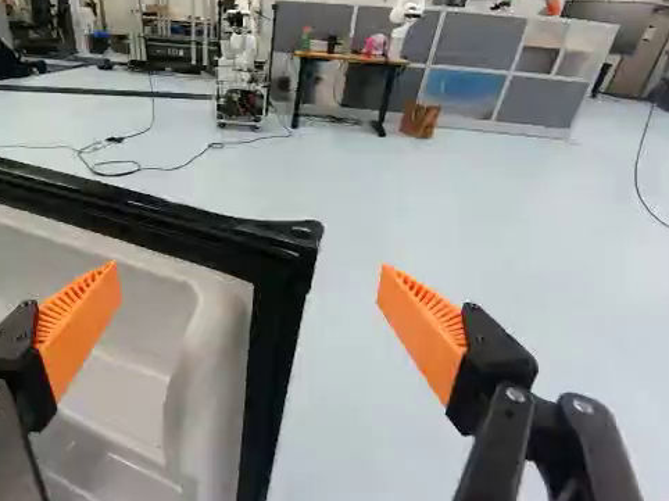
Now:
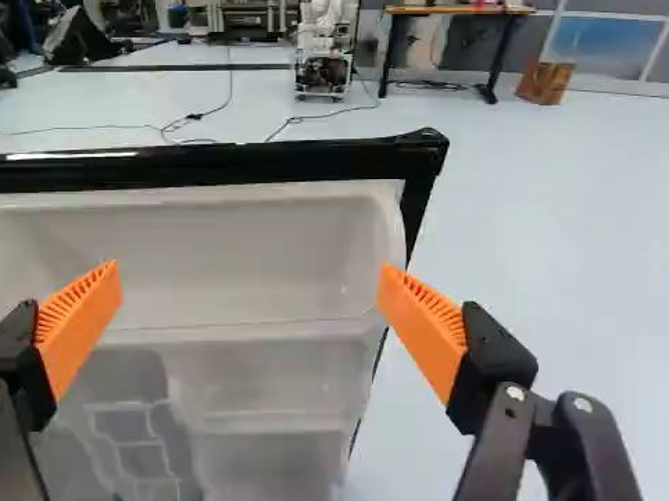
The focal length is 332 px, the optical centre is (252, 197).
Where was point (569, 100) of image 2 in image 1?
[439, 135]
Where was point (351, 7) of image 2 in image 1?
[266, 48]
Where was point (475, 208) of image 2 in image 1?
[368, 220]
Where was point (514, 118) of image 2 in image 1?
[397, 148]
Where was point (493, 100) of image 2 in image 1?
[382, 134]
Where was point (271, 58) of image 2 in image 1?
[193, 89]
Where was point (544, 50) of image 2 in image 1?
[420, 94]
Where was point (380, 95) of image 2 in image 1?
[293, 125]
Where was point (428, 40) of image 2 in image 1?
[330, 81]
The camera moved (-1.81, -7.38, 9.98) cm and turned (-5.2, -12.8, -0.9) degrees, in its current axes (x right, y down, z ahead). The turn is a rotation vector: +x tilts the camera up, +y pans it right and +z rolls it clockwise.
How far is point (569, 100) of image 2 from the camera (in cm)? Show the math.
In image 1: (439, 135)
Lens distortion: too large to triangulate
Depth by eye ≈ 286.9 cm
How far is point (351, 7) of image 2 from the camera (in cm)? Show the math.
In image 1: (266, 48)
Lens distortion: small
Without the rotation = (266, 48) rotated by (5.2, 12.8, 0.9) degrees = (348, 4)
Parallax in x = 348 − 351 = -3 px, too small to triangulate
Depth by eye ≈ 327.2 cm
